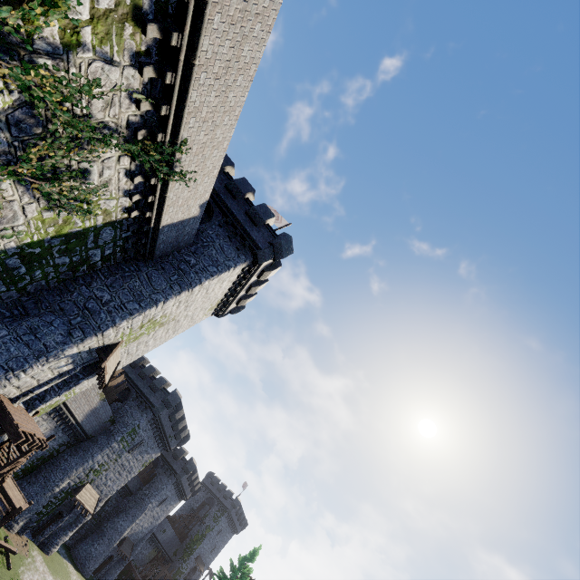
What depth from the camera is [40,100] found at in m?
6.61

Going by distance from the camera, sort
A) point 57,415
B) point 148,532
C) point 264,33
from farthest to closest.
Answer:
1. point 148,532
2. point 57,415
3. point 264,33

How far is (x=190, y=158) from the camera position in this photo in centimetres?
1137

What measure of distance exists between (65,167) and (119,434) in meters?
32.7

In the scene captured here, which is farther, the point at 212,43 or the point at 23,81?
the point at 212,43

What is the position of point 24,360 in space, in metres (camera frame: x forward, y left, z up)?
(11.59, 10.59, -2.81)

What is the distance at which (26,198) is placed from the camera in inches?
352

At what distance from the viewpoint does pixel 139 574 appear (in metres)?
48.2

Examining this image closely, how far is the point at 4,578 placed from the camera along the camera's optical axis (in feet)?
67.1

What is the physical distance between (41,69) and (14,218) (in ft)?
16.9

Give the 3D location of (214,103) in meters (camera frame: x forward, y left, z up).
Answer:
(9.89, 2.58, 6.35)

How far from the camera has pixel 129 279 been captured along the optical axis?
15125mm

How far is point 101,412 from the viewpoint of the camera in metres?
28.8

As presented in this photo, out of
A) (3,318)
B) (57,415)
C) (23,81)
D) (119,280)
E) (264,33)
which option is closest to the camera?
(23,81)

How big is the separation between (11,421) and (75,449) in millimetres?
24011

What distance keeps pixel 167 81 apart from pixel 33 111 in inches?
135

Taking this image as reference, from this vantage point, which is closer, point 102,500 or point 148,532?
point 102,500

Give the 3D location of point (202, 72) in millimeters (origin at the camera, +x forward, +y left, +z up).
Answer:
(8648, 2608, 6473)

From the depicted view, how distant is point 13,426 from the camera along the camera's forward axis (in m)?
11.5

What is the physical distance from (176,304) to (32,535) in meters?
33.4

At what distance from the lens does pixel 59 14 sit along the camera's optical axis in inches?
233

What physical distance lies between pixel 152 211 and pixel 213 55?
6.71 m

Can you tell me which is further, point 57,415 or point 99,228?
point 57,415
